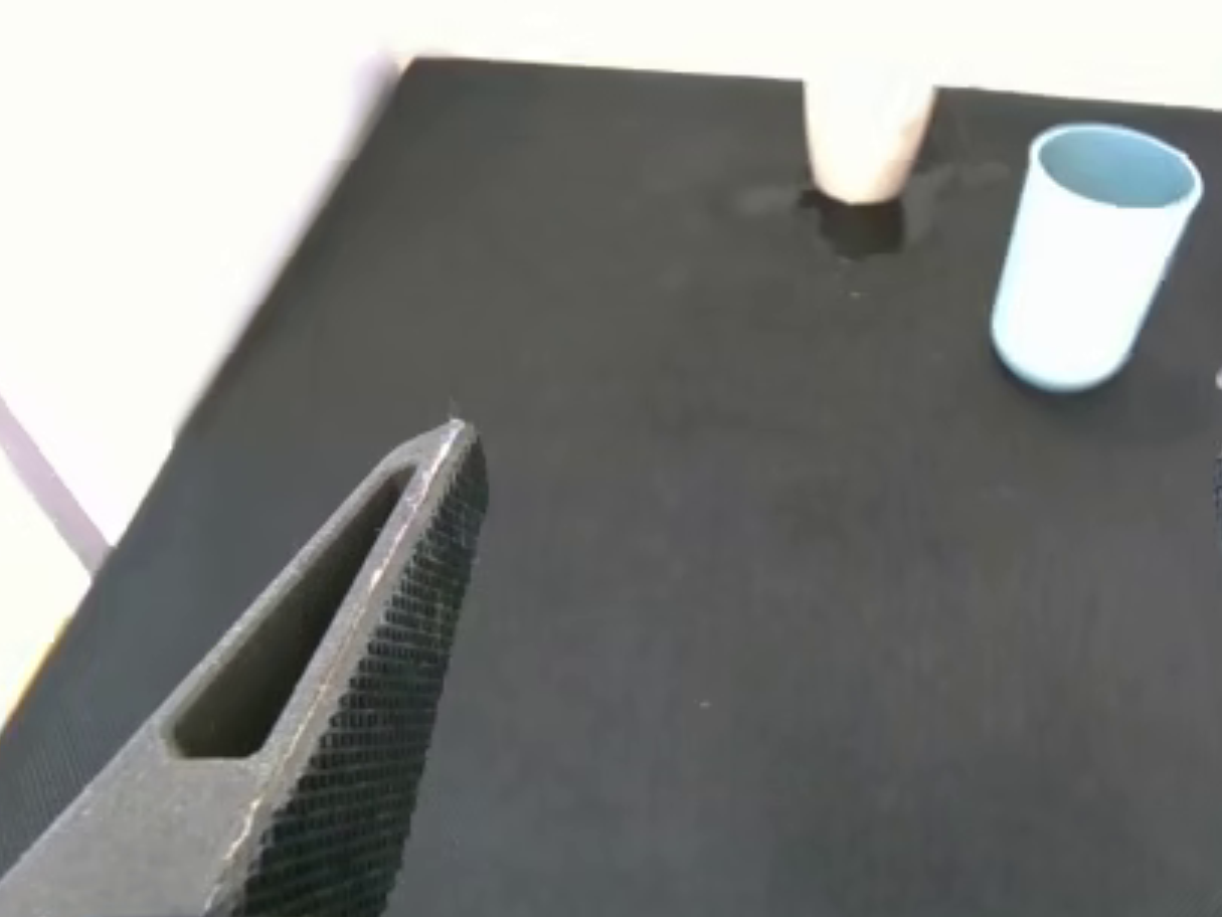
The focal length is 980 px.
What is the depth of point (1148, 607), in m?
0.376
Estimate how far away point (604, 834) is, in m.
0.309
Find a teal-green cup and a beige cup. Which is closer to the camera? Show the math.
Teal-green cup: at (1093, 245), depth ≈ 39.3 cm
Beige cup: at (870, 134), depth ≈ 52.6 cm
Compare the depths: 39.3 < 52.6
Answer: teal-green cup
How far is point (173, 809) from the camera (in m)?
0.070
